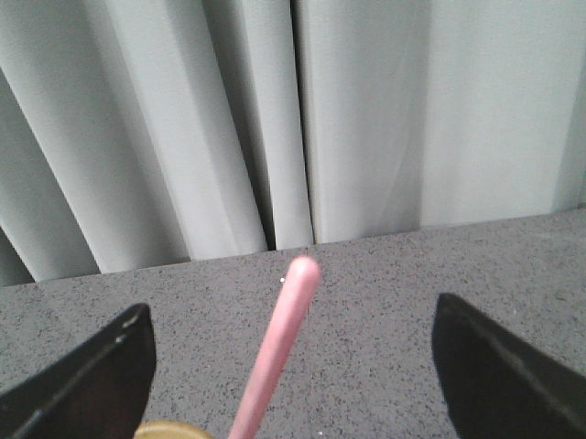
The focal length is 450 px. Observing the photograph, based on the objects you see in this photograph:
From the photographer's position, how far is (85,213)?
0.453 metres

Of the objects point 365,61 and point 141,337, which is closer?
point 141,337

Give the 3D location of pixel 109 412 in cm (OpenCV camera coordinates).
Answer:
(-3.4, 3.9, 8.7)

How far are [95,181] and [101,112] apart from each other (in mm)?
68

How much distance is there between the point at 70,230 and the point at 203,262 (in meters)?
0.159

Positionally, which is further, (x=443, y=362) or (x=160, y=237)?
(x=160, y=237)

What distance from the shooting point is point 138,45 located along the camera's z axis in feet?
1.218

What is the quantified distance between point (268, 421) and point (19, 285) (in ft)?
1.112

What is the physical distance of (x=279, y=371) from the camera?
0.138m

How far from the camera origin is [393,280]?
1.333 feet

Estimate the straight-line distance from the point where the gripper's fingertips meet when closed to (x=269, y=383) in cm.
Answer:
3.3

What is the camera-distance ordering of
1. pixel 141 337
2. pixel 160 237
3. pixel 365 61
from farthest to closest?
pixel 160 237 → pixel 365 61 → pixel 141 337

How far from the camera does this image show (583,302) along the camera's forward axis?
13.87 inches

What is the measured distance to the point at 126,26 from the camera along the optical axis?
36.6 centimetres

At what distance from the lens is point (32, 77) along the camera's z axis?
0.379 metres

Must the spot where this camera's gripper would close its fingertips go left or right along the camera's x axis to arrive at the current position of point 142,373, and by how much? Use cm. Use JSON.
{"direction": "left", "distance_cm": 3.6}

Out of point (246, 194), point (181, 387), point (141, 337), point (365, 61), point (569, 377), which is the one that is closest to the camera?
point (569, 377)

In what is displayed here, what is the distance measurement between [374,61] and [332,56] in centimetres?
4.1

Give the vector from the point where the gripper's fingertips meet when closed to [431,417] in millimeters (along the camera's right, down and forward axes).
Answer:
(89, 104, 180)

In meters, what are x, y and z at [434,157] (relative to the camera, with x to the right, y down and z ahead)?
(0.147, -0.052, 0.462)

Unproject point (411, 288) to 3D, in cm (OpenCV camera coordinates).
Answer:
(10.6, 7.0, 39.4)

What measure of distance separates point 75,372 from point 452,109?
0.419m

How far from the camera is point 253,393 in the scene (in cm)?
14.4

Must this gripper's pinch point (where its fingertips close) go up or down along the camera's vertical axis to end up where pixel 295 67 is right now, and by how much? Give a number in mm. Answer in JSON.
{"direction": "up", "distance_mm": 152}

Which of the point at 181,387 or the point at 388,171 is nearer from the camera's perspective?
the point at 181,387

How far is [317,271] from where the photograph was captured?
122mm

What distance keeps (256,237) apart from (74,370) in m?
0.395
